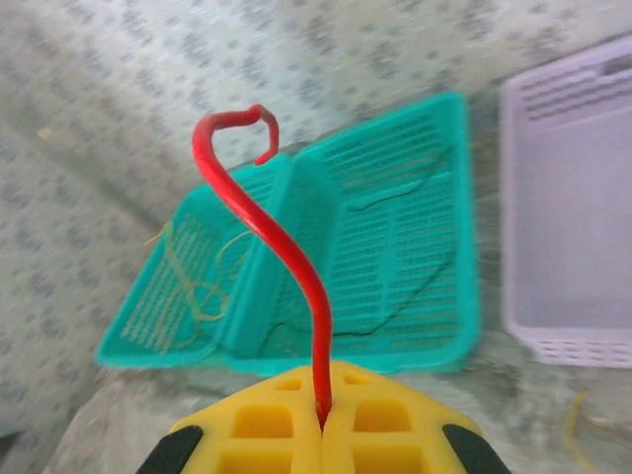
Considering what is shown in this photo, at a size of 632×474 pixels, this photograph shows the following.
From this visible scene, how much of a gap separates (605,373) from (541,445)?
7.7cm

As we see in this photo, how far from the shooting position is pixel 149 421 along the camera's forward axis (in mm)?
561

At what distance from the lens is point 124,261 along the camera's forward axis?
2.841 feet

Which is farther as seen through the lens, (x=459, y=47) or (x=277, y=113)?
(x=277, y=113)

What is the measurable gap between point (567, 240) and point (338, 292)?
0.266 meters

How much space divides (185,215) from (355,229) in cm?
34.0

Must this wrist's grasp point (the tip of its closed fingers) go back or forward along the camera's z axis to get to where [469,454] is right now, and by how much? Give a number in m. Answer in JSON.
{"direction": "back", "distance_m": 0.038}

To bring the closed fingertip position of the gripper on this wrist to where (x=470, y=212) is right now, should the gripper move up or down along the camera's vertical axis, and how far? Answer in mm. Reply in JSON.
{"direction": "up", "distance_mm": 57}

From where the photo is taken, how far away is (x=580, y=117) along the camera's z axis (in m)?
0.460

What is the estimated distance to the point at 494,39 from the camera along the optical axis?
44.2cm

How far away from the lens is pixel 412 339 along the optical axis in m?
0.409

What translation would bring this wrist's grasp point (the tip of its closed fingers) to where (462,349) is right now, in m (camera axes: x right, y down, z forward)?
(0.101, 0.043, 0.176)

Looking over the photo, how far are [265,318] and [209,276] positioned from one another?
288 millimetres

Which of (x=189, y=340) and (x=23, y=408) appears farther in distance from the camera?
(x=23, y=408)

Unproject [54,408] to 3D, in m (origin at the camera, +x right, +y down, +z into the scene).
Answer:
(-0.487, 0.317, 0.708)

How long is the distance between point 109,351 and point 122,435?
0.136m

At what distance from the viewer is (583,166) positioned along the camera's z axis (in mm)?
423

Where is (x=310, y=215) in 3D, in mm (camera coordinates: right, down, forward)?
(-10, -32, 568)

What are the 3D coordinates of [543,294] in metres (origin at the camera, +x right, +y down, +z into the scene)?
(0.215, 0.054, 0.363)

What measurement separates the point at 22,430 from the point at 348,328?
627mm

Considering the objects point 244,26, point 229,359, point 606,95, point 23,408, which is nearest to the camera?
point 229,359

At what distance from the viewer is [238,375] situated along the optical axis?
52.1 cm

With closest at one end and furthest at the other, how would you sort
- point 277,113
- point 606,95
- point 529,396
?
point 529,396, point 606,95, point 277,113

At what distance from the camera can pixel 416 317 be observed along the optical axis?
423mm

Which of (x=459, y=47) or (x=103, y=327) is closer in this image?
(x=459, y=47)

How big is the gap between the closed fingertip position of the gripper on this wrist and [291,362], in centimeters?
26.5

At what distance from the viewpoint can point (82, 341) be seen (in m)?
0.765
